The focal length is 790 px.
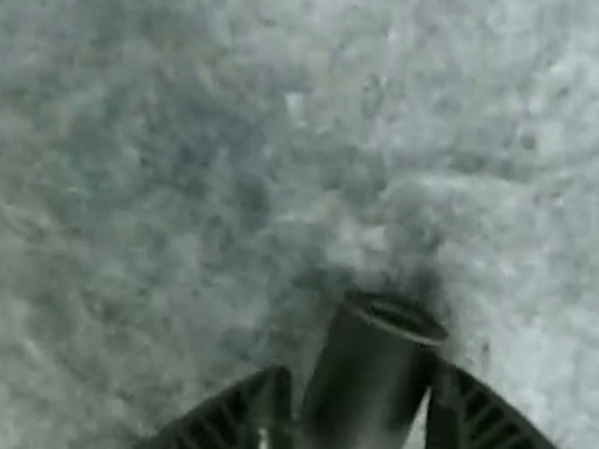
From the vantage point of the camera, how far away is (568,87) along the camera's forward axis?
11.6 centimetres

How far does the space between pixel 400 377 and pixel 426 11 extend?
55 millimetres

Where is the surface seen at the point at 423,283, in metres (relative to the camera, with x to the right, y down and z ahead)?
(0.020, 0.009, 0.125)

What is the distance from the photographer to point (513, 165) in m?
0.120

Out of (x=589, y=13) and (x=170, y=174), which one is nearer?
(x=589, y=13)

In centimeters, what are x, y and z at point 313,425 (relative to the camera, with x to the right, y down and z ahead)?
(0.2, 3.0, 11.8)

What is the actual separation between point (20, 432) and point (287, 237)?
6.4 centimetres

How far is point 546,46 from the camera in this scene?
117 millimetres

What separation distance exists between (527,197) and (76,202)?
0.076 m

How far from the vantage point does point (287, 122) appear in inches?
5.08

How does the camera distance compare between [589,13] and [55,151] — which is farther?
[55,151]

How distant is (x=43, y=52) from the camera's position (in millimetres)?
140

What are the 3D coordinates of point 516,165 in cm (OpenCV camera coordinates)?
(3.3, -0.9, 11.9)

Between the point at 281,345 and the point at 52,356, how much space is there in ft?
0.142

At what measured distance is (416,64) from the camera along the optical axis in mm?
122

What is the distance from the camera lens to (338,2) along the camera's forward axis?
12.5cm

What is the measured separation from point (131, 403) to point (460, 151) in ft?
0.238

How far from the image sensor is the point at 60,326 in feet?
0.475

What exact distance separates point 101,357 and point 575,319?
0.081 meters

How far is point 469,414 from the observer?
0.111m
